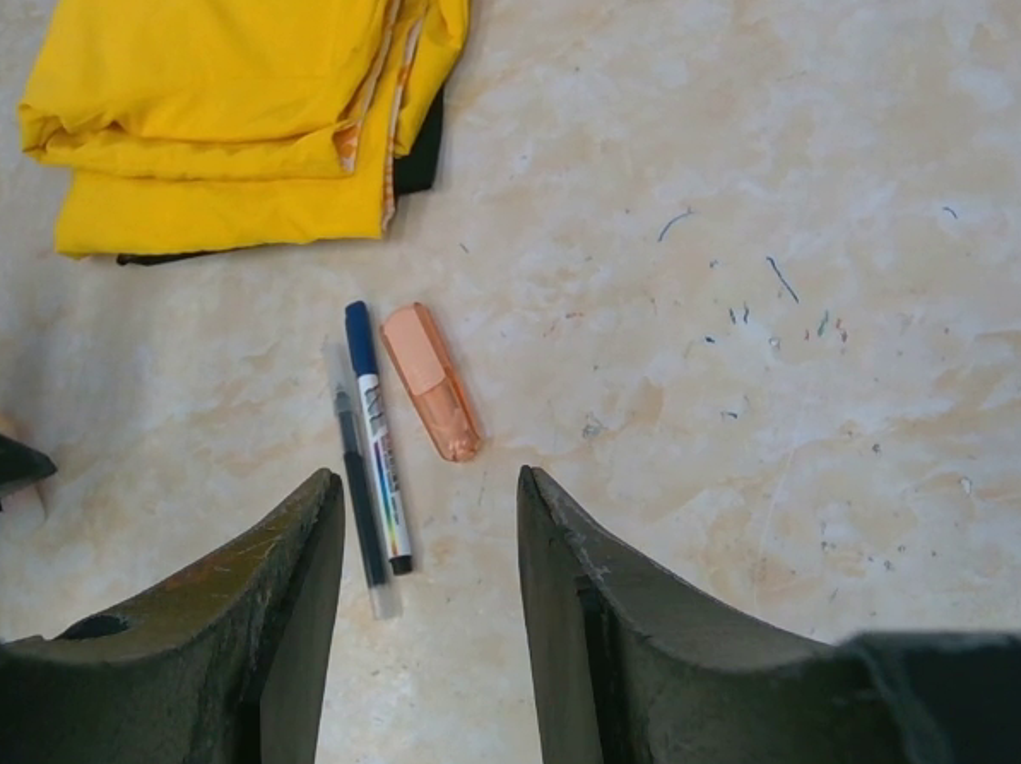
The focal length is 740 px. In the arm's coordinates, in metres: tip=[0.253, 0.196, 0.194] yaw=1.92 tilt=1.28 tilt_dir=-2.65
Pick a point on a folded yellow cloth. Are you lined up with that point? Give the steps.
Folded yellow cloth: pixel (230, 94)
Going straight down, the gripper lands at: (626, 580)
Error right in the image ≈ -0.196 m
Error up in the image ≈ 0.282 m
Image right, in the arm's axes = (cos(yaw), sin(yaw)) = (cos(1.92), sin(1.92)) = (-0.342, 0.940)
Image up, in the arm's axes = (-sin(yaw), cos(yaw)) = (-0.940, -0.342)
Move = error right × image right + error up × image up = -0.196 × (-0.342, 0.940) + 0.282 × (-0.940, -0.342) = (-0.198, -0.281) m
New position = tip + move = (0.253, 0.196) + (-0.198, -0.281) = (0.055, -0.085) m
Length of the move = √((-0.198)² + (-0.281)²) = 0.344 m
Lined up (within 0.02 m)? 0.344 ≥ 0.02, so no
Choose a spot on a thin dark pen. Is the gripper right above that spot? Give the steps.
Thin dark pen: pixel (361, 487)
Going straight down, the gripper lands at: (626, 580)
Error right in the image ≈ -0.123 m
Error up in the image ≈ 0.049 m
Image right, in the arm's axes = (cos(yaw), sin(yaw)) = (cos(1.92), sin(1.92)) = (-0.342, 0.940)
Image up, in the arm's axes = (-sin(yaw), cos(yaw)) = (-0.940, -0.342)
Move = error right × image right + error up × image up = -0.123 × (-0.342, 0.940) + 0.049 × (-0.940, -0.342) = (-0.004, -0.132) m
New position = tip + move = (0.253, 0.196) + (-0.004, -0.132) = (0.249, 0.064) m
Length of the move = √((-0.004)² + (-0.132)²) = 0.132 m
Lined up (within 0.02 m)? 0.132 ≥ 0.02, so no
